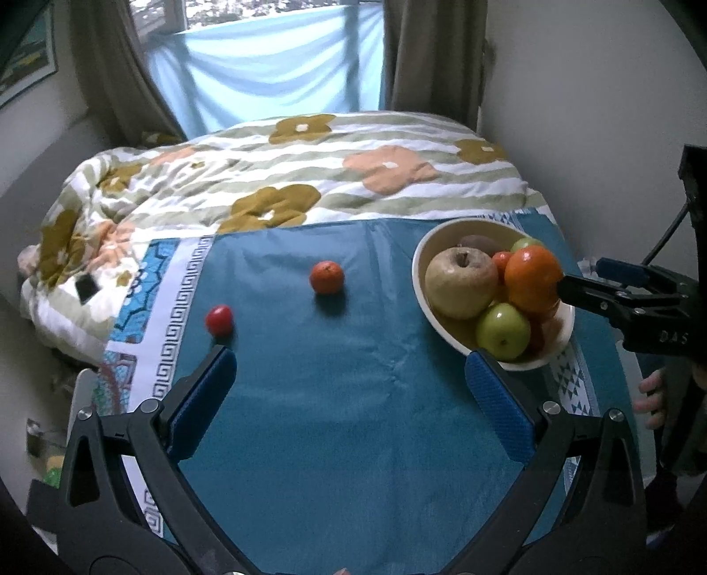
What's the camera's distance to the point at (517, 150)? In cm, please. Leave out the unit. 95.7
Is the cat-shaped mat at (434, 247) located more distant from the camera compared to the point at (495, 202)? not visible
how far between the point at (322, 126) and the point at (429, 67)
In cm, please. Leave out the unit. 66.3
Point to a teal cloth. (354, 434)
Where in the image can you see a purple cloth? no purple cloth visible
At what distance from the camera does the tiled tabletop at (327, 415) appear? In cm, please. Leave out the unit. can't see any tiled tabletop
